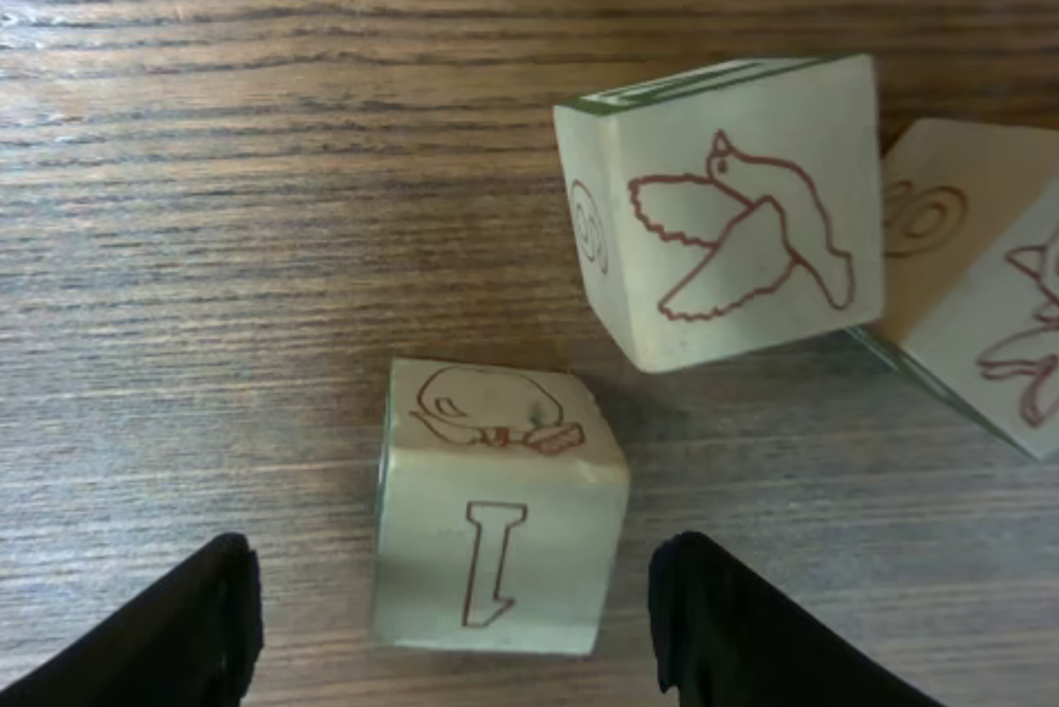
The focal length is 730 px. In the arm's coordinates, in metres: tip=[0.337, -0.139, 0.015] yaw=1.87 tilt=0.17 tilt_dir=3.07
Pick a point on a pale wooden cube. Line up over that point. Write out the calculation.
Pale wooden cube: pixel (503, 465)
Where the gripper would land: (462, 571)
Offset right in the picture ~ 0.004 m
Offset up in the picture ~ 0.017 m
Picture right, in the arm's axes = (cos(yaw), sin(yaw)) = (cos(1.87), sin(1.87)) = (-0.295, 0.956)
Picture up, in the arm's axes = (-sin(yaw), cos(yaw)) = (-0.956, -0.295)
Move = offset right * picture right + offset up * picture up = 0.004 * (-0.295, 0.956) + 0.017 * (-0.956, -0.295) = (-0.017, -0.001) m
Target = tip + move = (0.337, -0.139) + (-0.017, -0.001) = (0.320, -0.140) m
Length of the move = sqrt((-0.017)**2 + (-0.001)**2) = 0.017 m
Already lined up (within 0.02 m)? 0.017 < 0.02, so yes
